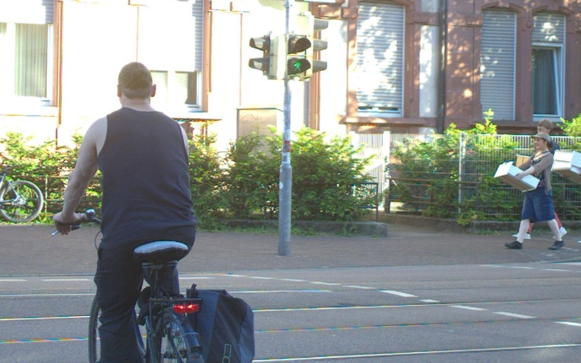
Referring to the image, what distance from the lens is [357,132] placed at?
30.1m

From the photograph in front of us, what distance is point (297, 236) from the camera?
22489mm

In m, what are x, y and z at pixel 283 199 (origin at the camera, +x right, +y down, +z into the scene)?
(-0.10, 0.26, 25.51)

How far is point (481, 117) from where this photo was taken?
31198 millimetres

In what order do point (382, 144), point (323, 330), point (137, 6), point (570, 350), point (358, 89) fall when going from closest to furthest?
point (570, 350) → point (323, 330) → point (382, 144) → point (137, 6) → point (358, 89)

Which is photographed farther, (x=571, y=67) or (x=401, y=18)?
(x=571, y=67)

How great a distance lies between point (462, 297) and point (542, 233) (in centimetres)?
769

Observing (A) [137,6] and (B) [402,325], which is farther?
(A) [137,6]

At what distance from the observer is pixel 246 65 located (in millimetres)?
28976

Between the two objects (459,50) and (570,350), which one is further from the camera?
(459,50)

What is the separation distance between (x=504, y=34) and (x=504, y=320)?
17.6m

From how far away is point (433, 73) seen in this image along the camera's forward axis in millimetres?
30861

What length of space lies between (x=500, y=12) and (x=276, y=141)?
7385 mm

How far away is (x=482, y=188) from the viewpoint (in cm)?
2664

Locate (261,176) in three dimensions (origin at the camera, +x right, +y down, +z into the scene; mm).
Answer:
(-428, -67, 25599)

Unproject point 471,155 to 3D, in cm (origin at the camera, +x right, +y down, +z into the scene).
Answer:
(282, -40, 2698)

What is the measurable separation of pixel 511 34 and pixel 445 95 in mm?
1881

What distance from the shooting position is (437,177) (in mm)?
27692

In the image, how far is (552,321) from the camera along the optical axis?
14711 mm

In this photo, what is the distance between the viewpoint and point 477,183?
2662cm

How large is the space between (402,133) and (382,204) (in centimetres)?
497

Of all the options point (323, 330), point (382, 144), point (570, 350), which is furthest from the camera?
point (382, 144)

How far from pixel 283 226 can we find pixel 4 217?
422 cm
